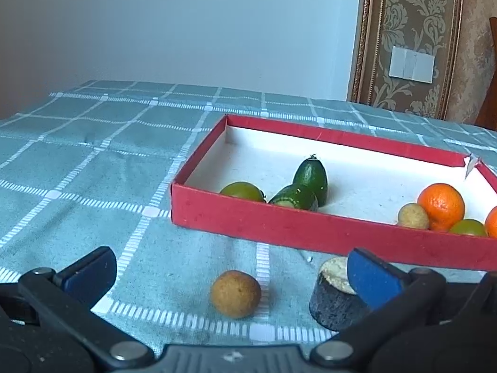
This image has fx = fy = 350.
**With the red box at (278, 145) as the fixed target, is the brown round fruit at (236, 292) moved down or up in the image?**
Up

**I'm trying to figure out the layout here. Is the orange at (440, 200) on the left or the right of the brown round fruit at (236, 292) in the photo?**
Right

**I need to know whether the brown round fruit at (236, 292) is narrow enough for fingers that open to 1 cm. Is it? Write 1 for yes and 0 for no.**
0

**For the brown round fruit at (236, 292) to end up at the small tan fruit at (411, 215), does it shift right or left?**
Right

